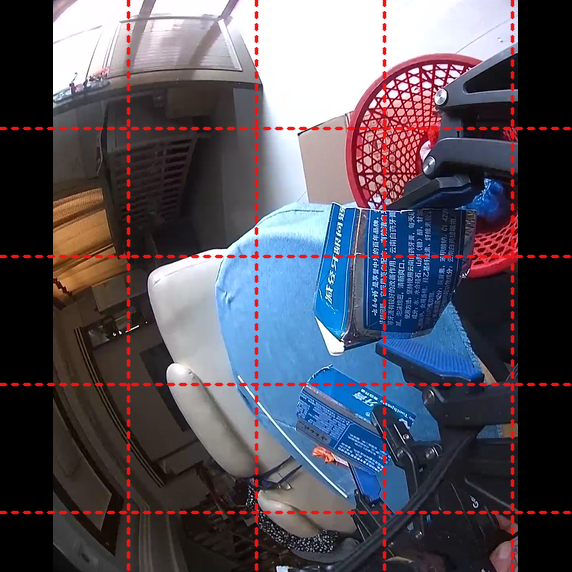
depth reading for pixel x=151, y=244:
243.9 cm
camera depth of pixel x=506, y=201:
18.0 cm
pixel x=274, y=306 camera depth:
42.2 cm
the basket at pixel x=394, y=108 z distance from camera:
22.1 cm
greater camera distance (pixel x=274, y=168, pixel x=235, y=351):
Pixel x=274, y=168
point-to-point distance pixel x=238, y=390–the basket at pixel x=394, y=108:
93.5 cm
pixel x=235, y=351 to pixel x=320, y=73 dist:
113.8 cm
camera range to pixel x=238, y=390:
85.9 cm
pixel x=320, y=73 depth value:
74.8 cm
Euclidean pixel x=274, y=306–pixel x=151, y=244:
256.1 cm
